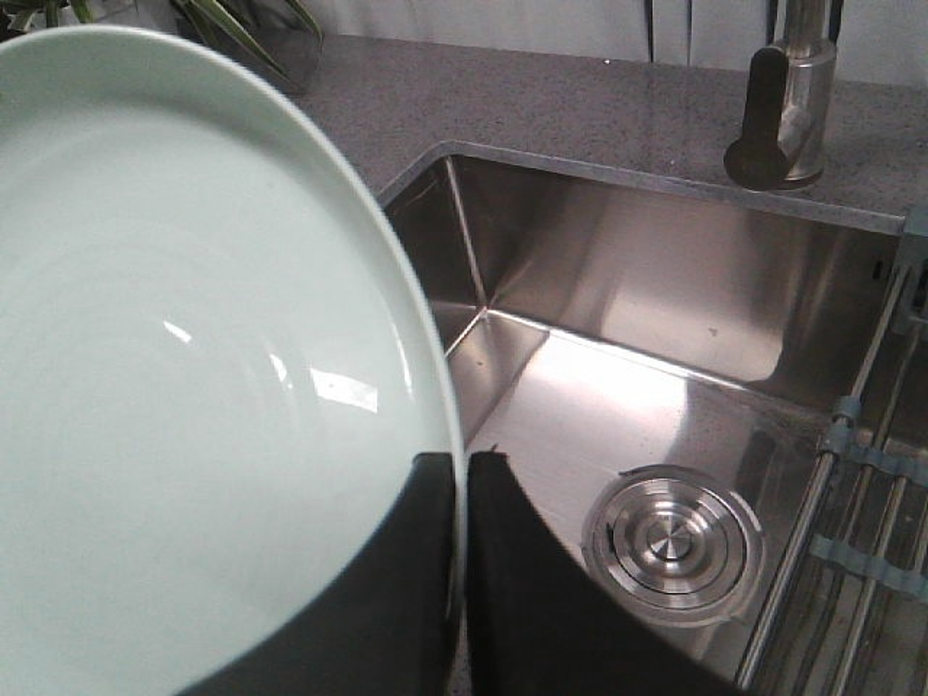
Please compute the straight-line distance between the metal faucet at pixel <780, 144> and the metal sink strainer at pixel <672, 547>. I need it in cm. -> 31.0 cm
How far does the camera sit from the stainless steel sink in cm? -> 67.4 cm
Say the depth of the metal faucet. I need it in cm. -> 45.9 cm
